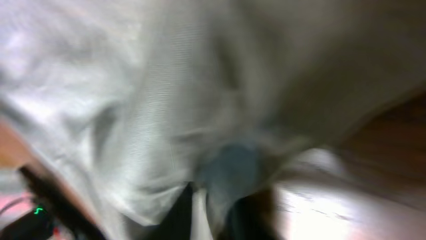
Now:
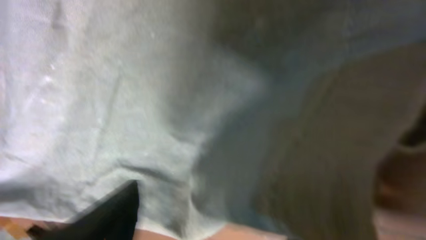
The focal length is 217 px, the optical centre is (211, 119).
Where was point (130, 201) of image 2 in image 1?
on the gripper
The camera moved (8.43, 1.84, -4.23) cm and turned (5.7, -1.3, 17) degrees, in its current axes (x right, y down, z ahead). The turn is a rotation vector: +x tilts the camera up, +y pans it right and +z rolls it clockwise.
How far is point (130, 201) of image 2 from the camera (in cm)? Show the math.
Same point in image 1: it moves with the camera, so can't triangulate
Depth by eye: about 8.4 cm
